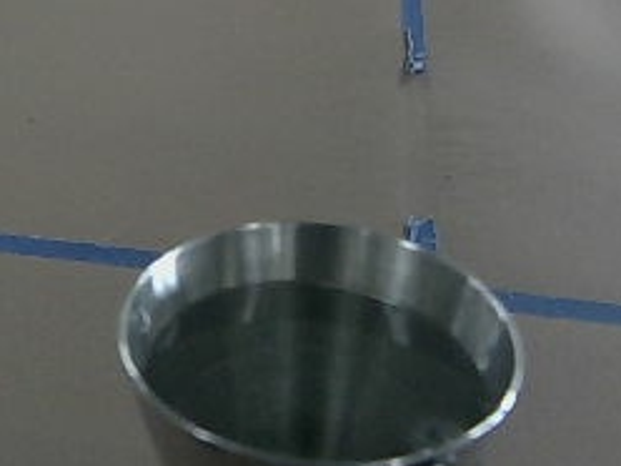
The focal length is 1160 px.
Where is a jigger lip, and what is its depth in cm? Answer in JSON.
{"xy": [431, 457], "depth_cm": 12.8}
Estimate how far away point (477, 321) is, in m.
0.148
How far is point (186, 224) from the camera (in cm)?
37.6
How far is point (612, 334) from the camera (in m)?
0.331
